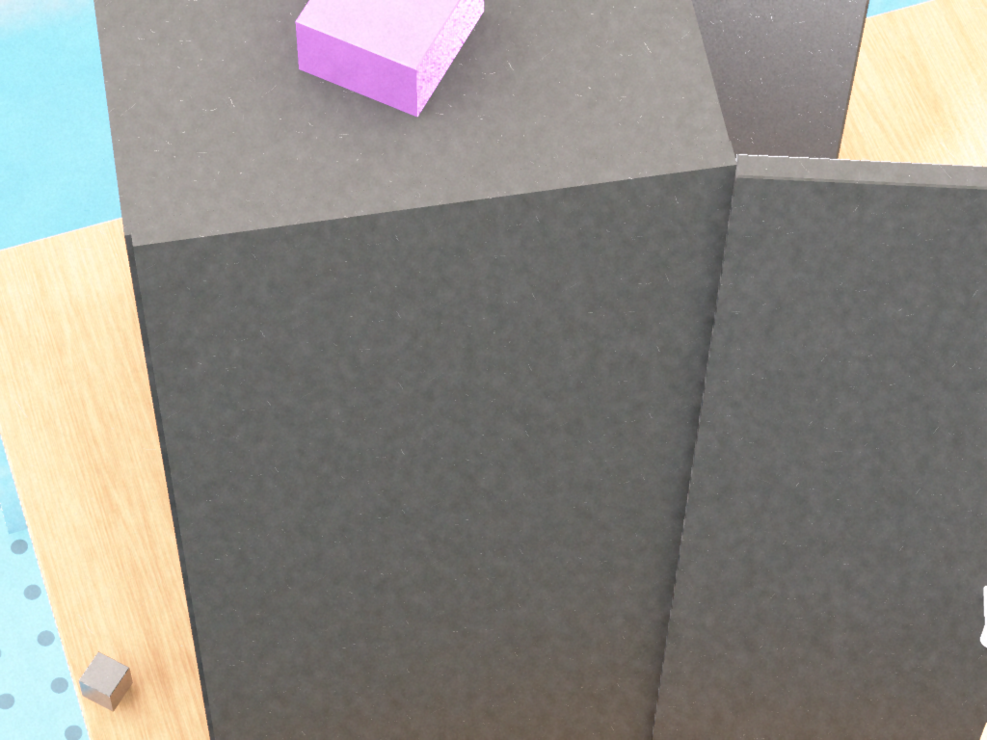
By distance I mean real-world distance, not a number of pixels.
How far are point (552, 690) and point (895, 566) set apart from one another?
0.270 m

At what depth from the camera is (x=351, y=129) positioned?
4.596ft

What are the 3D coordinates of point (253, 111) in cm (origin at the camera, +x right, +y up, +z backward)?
(-11.8, 12.7, -140.6)

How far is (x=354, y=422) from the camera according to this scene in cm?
153.8

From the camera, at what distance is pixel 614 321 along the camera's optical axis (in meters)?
1.496

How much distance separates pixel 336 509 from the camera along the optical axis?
161.6 cm

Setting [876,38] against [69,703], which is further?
[69,703]

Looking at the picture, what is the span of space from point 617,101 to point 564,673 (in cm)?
55.3

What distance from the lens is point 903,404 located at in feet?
5.129

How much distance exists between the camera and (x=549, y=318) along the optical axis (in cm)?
148.3

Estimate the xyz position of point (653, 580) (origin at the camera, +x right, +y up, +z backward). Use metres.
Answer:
(0.099, -0.130, -1.763)

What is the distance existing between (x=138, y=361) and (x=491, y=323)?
73.4cm

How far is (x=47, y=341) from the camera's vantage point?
216.8 centimetres

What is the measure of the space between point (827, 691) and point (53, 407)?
0.635m

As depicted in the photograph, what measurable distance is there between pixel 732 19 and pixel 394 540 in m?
0.483

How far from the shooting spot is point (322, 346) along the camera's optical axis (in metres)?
1.467

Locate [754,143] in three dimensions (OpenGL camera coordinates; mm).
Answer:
(185, 161, -2033)

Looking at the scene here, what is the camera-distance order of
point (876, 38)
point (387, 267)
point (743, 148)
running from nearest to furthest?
point (387, 267)
point (743, 148)
point (876, 38)

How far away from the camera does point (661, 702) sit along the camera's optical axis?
1904mm

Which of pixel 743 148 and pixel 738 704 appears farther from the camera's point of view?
pixel 743 148

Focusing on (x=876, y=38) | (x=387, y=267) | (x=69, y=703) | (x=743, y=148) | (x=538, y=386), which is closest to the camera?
(x=387, y=267)

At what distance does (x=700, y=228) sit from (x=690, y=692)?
0.535m
